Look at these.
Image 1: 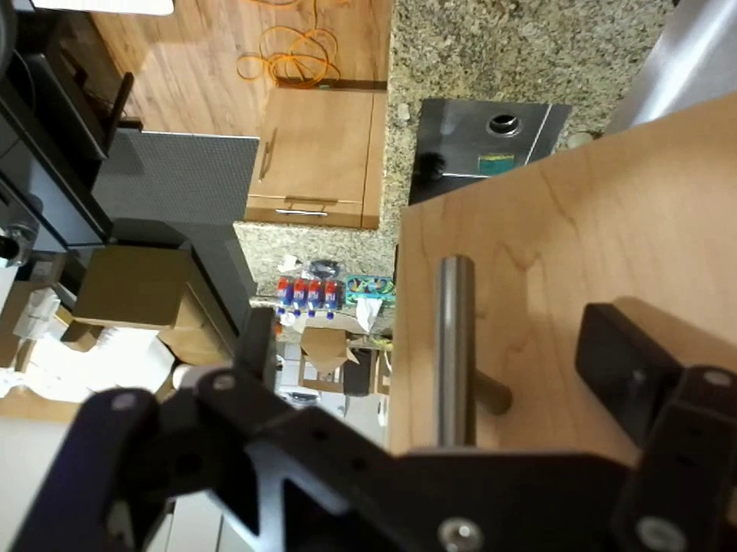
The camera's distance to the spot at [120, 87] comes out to 10.1 ft.
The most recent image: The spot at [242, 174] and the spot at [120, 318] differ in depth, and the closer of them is the spot at [242, 174].
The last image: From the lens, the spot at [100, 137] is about 8.8 ft away.
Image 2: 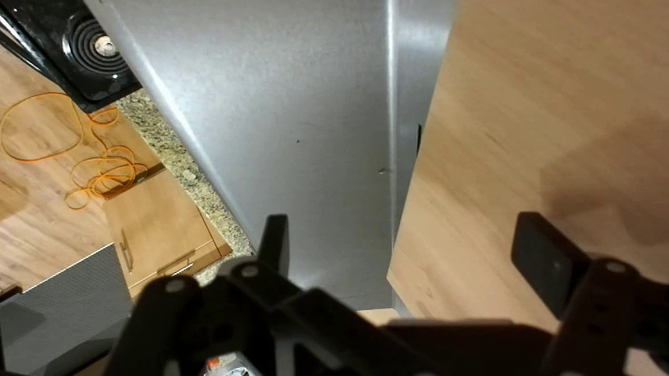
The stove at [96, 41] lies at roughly 3.4 ft from the camera.
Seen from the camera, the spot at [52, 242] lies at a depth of 9.4 ft.
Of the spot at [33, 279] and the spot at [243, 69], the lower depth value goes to the spot at [243, 69].
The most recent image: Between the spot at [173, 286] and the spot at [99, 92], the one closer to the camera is the spot at [173, 286].
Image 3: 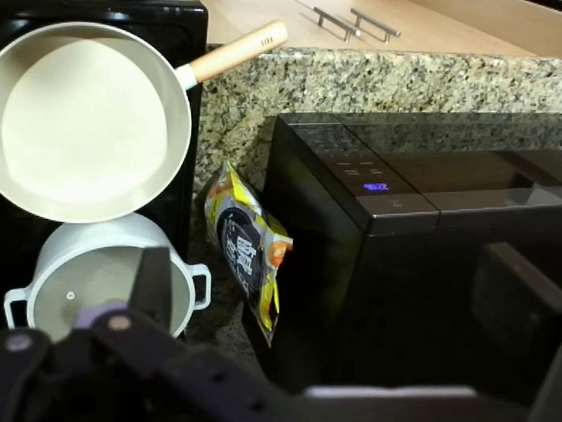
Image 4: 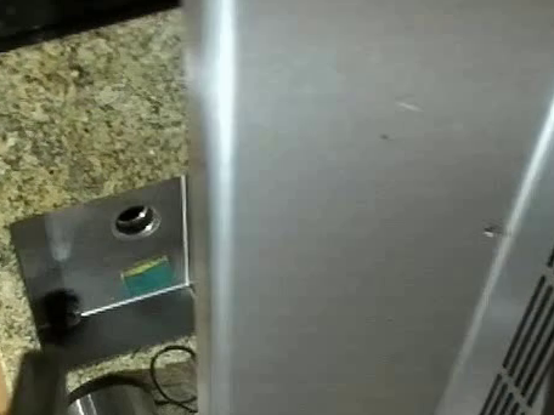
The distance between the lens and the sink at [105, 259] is 7.0 ft.
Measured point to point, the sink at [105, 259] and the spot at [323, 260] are 5.6 ft apart.
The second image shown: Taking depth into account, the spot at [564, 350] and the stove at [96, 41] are 4.0 ft apart.
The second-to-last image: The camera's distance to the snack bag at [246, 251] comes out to 2.8 ft.
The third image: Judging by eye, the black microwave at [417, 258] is 2.5 ft from the camera.
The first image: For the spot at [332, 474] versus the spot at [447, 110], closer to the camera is the spot at [332, 474].
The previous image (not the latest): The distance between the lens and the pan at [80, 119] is 2.7 ft.
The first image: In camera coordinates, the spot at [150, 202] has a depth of 13.6 ft.
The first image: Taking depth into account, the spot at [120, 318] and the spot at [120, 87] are 6.9 ft apart.
